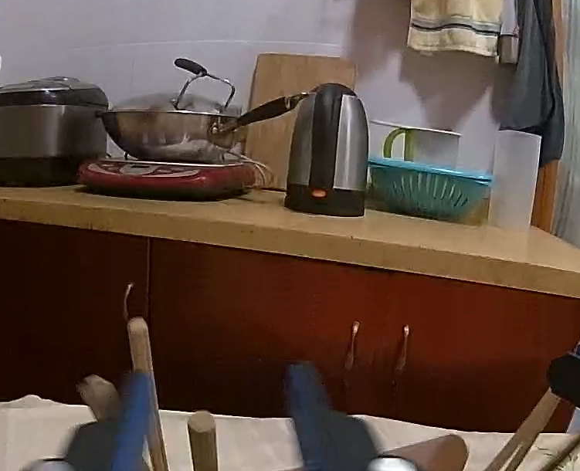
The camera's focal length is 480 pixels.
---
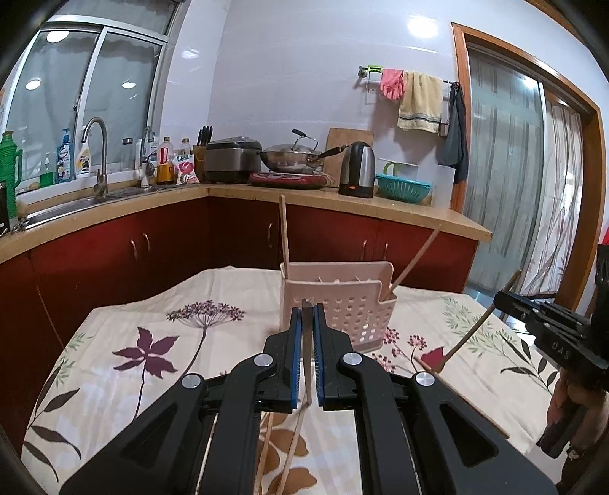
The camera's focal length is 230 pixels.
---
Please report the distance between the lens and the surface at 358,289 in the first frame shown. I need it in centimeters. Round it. Approximately 66 centimetres
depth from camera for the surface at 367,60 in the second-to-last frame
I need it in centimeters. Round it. Approximately 115 centimetres
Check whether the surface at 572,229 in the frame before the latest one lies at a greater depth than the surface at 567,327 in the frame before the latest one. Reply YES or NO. YES
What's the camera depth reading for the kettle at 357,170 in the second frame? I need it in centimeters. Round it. Approximately 85 centimetres
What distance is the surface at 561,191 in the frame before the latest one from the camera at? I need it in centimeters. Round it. Approximately 135 centimetres
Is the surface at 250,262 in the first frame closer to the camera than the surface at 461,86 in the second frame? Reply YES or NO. YES
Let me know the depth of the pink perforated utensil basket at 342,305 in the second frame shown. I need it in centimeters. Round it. Approximately 32 centimetres
